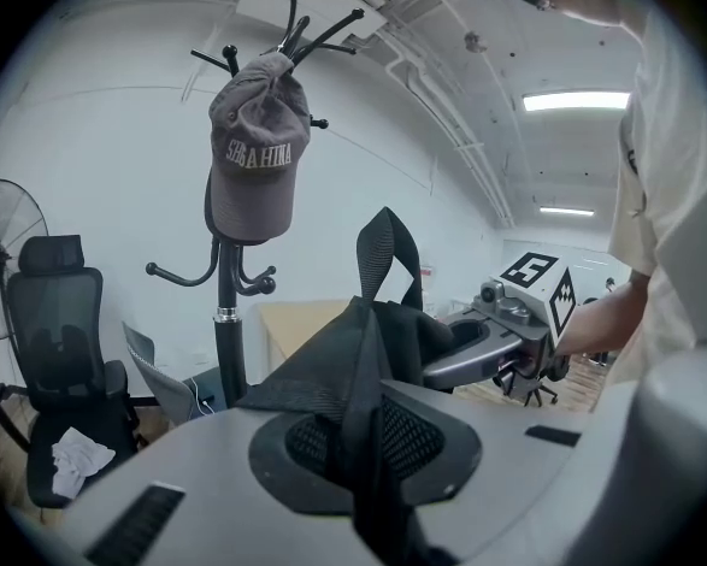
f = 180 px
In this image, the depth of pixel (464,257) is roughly 3.07 metres.
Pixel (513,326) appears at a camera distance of 0.15 metres.
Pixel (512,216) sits 3.59 metres from the camera.
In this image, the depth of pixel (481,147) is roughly 1.76 metres.
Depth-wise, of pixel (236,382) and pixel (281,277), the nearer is pixel (236,382).
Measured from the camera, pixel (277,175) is 0.20 metres away.
